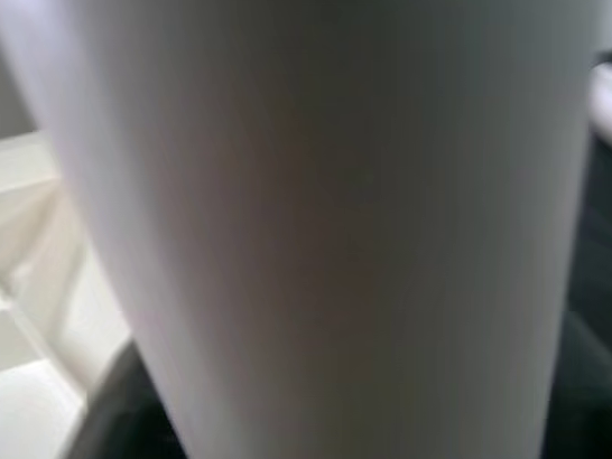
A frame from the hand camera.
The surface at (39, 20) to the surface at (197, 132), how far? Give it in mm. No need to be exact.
21
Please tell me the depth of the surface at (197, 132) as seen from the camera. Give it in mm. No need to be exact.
45
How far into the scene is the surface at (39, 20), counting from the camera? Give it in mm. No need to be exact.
46
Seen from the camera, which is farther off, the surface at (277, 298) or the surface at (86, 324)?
surface at (86, 324)
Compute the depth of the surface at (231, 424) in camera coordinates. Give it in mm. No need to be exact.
63
